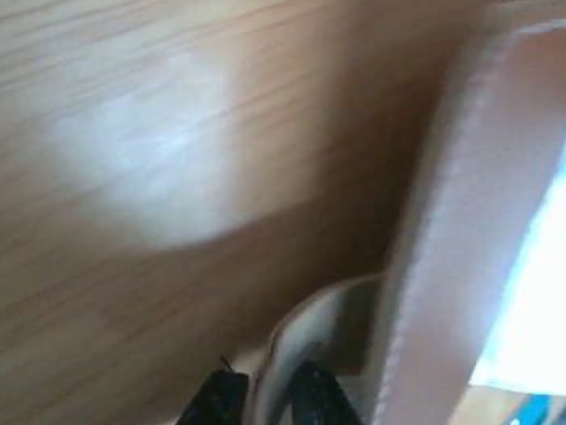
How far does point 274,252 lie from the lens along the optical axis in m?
0.095

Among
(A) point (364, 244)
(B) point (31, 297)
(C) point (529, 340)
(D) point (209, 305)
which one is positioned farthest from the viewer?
(C) point (529, 340)

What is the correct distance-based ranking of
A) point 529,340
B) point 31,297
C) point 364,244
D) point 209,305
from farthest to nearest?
1. point 529,340
2. point 364,244
3. point 209,305
4. point 31,297

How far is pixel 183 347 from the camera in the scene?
9.2 centimetres

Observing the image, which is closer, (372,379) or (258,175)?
(258,175)

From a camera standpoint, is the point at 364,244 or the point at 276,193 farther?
the point at 364,244

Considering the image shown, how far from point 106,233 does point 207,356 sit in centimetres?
3.3

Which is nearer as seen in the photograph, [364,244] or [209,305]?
[209,305]

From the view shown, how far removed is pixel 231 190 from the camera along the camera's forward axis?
0.082 m

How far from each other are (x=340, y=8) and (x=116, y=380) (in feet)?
0.190

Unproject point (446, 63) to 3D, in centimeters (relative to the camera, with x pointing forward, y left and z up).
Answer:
(10.1, -2.6, 2.4)

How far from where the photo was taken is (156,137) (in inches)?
2.77

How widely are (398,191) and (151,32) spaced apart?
0.059 meters

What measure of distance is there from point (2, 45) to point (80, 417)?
52 mm

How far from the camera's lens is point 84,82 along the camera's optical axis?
0.201 feet

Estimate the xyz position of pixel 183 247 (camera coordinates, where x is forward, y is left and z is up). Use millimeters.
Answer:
(82, 13, -5)

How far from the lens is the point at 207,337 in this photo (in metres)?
0.094

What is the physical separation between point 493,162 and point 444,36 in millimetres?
22

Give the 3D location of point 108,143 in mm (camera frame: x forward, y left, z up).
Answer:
(66, 19, 7)

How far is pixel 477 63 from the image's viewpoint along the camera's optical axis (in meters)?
0.088

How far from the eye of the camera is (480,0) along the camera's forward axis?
9.9 cm

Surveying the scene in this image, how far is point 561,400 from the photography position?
0.286 m
